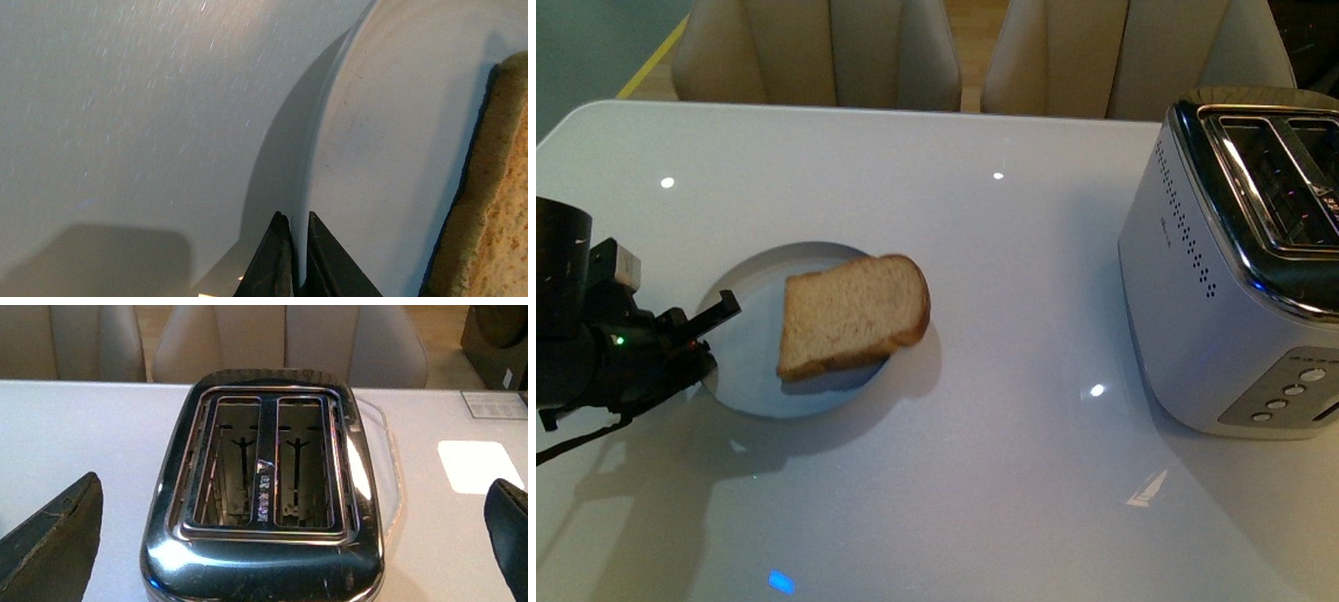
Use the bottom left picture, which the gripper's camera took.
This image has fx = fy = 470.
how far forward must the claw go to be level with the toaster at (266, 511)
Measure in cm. 14.9 cm
